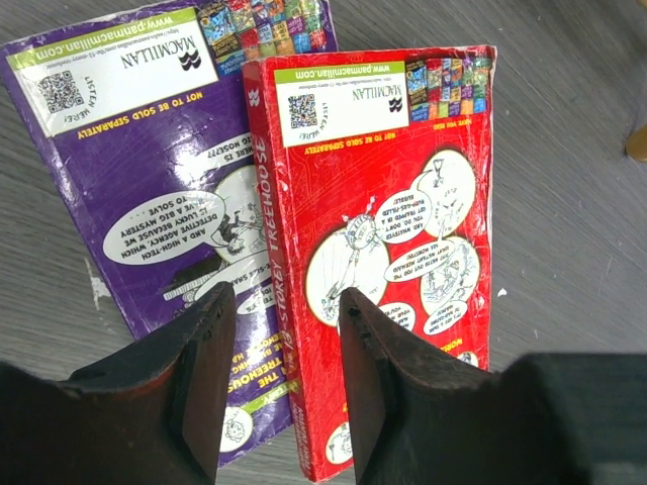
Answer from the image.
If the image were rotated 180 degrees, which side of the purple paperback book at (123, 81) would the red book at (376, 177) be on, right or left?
left
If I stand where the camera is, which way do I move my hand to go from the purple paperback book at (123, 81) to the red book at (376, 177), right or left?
right
